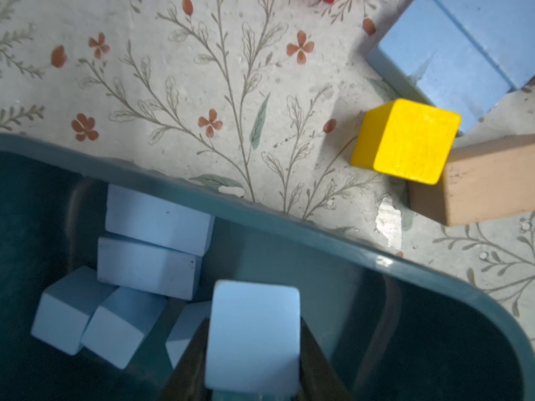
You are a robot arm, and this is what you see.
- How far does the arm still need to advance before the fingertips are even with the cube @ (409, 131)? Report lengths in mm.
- 36 millimetres.
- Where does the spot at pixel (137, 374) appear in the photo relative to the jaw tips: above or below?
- Below.
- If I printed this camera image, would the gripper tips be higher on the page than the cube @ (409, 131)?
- No.
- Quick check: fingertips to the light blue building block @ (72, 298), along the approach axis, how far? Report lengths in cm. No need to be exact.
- 3 centimetres.
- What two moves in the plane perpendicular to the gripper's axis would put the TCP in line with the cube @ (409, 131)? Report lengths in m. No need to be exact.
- Right by 0.06 metres, then up by 0.07 metres.
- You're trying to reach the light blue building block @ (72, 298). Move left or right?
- Left.
